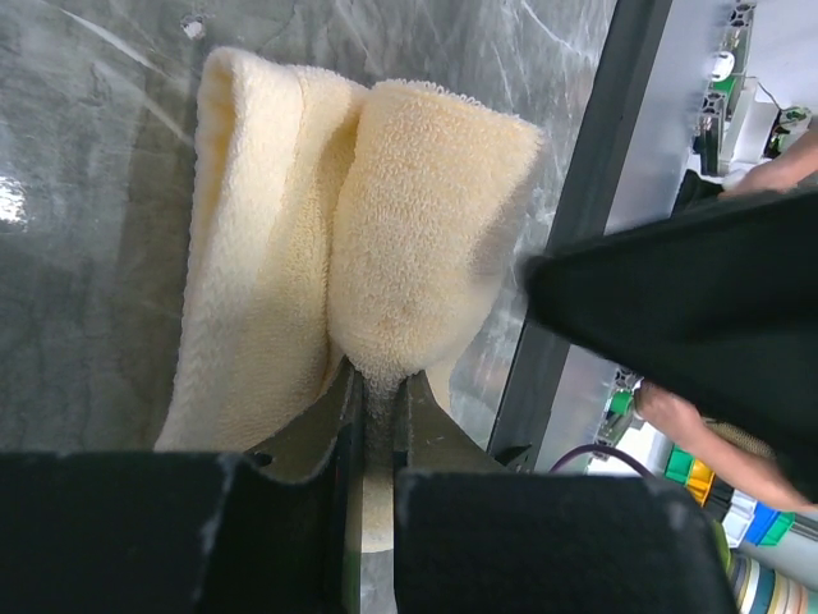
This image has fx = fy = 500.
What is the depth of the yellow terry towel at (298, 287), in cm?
12.7
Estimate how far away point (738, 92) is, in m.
0.818
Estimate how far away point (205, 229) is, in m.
0.103
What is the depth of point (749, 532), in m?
2.060
